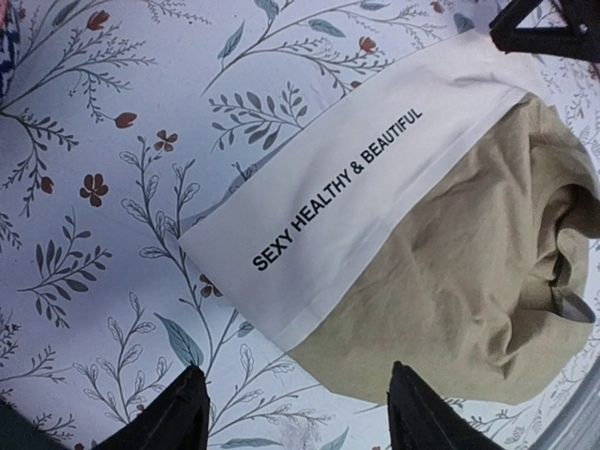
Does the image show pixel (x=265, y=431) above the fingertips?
no

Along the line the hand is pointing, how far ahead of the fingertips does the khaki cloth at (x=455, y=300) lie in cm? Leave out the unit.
5.9

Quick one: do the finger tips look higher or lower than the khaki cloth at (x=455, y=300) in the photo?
lower

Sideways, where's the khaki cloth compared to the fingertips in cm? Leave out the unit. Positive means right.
8.5

